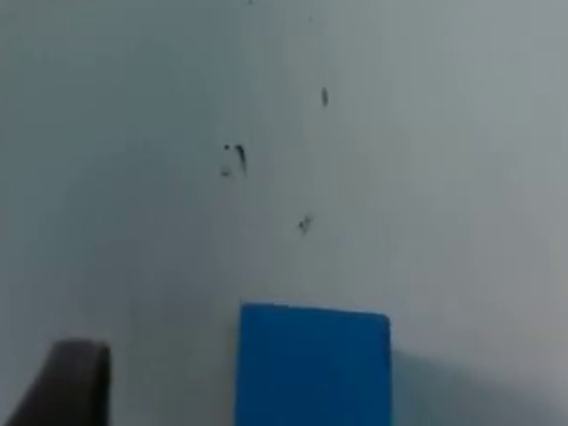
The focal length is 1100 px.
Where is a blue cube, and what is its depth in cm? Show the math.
Position in the image: (313, 376)
Endpoints: (237, 389), (391, 400)
Size in the image = √((391 - 237)² + (400 - 389)²) = 154 px
Actual size ≈ 4.8 cm
Depth = focal length × actual size / size in the image = 1100 × 4.8 / 154 = 34.3 cm
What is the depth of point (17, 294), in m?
0.433
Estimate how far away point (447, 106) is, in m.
0.436
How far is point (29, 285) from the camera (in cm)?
43.4
